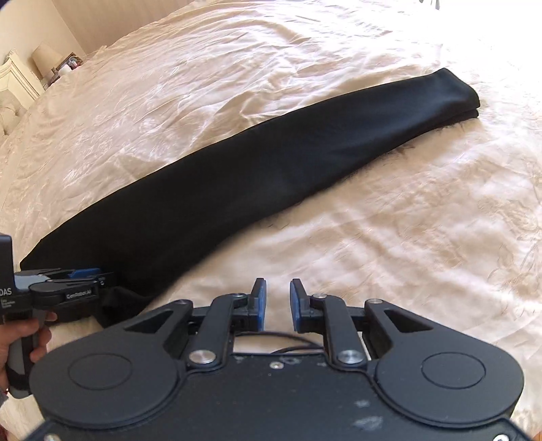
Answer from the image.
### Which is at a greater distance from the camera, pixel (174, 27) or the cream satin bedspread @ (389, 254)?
pixel (174, 27)

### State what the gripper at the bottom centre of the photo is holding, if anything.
nothing

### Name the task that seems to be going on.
folding or straightening laundry

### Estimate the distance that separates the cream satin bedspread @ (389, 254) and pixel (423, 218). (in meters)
0.054

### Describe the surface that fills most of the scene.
a bed with a wrinkled cream cover

